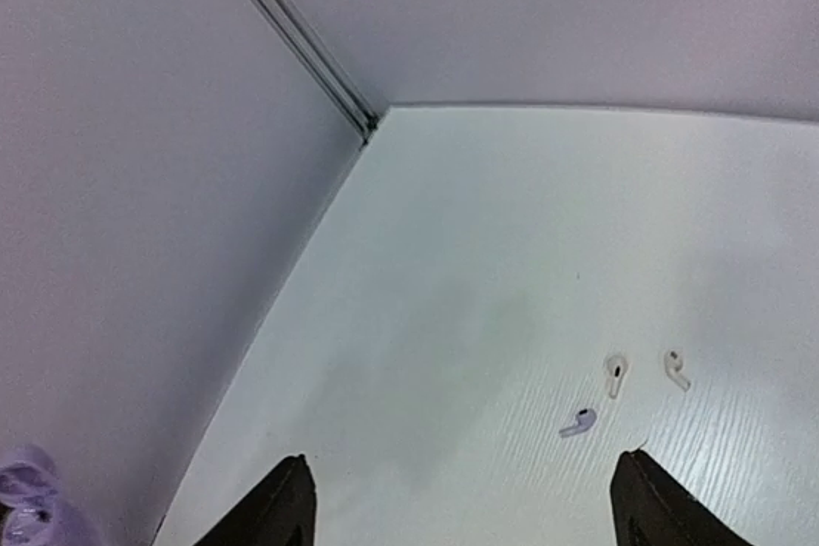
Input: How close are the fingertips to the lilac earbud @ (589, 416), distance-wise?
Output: My estimate: 11.6 in.
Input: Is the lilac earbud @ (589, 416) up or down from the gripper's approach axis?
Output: It's down.
